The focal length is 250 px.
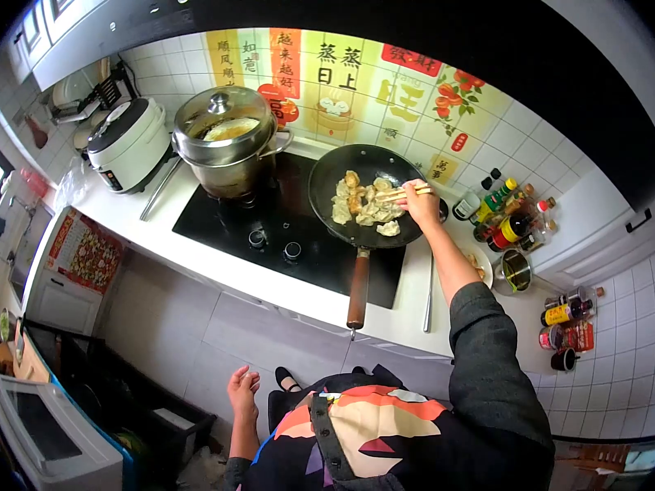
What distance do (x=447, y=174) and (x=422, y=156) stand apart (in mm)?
104

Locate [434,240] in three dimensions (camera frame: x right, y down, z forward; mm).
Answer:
(193, -10, 425)

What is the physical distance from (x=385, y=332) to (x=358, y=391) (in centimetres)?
30.2

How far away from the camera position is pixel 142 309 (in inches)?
46.97

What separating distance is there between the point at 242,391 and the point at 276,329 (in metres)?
0.794

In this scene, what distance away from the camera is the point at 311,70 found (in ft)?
1.852

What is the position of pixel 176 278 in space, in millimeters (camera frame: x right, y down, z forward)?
(-838, 174, 1212)

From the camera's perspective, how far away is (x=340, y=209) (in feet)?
2.146

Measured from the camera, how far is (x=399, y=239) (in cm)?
64.0

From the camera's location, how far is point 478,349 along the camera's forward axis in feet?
0.892

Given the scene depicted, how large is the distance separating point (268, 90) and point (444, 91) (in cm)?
51.7

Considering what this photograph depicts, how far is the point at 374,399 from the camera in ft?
0.959

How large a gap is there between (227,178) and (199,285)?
91.1 cm

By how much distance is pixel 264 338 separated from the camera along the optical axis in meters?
1.211

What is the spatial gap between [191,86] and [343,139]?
1.996 feet

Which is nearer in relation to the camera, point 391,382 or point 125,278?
point 391,382

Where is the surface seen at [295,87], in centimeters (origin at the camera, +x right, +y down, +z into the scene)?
(-9.7, -46.7, 63.2)

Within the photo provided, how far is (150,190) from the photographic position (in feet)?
2.431

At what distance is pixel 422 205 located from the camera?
440mm
